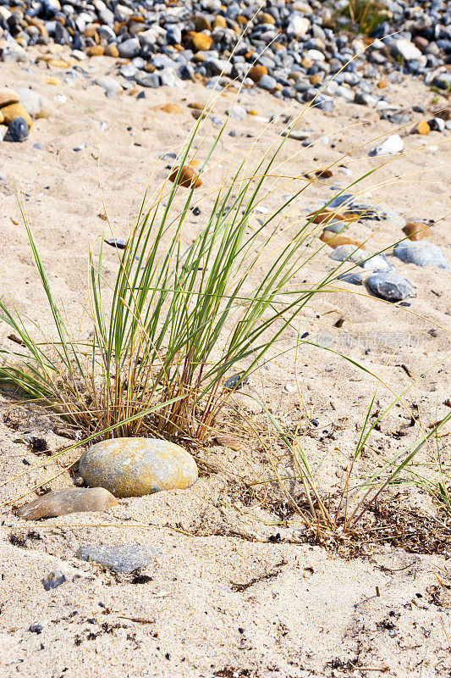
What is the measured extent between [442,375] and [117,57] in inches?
180

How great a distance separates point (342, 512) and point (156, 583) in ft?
1.88

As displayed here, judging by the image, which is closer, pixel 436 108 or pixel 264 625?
pixel 264 625

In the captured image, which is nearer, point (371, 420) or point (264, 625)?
point (264, 625)

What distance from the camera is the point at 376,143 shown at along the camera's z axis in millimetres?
4426

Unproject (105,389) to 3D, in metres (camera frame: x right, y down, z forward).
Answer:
(-0.34, 0.14, 1.66)

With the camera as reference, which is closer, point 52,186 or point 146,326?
point 146,326

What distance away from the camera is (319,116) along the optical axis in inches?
201

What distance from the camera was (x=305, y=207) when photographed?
345cm

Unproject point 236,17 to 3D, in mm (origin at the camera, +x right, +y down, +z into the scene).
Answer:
(122, -3574, 6492)

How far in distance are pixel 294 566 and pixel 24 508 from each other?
2.20ft

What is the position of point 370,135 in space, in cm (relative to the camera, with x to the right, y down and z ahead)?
(119, -167, 480)

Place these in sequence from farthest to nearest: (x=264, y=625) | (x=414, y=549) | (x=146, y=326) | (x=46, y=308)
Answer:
(x=46, y=308) → (x=146, y=326) → (x=414, y=549) → (x=264, y=625)

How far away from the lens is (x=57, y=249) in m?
2.76

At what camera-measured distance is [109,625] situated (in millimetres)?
1139

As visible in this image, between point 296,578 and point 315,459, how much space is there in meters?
0.50

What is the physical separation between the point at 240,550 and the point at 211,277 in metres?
0.70

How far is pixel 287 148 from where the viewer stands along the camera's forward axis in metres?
4.32

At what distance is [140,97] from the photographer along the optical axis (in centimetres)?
471

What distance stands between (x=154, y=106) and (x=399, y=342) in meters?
3.12

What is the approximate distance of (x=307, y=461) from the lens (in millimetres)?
1766

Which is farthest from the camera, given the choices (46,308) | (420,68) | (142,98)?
(420,68)

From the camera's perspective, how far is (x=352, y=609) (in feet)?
4.14
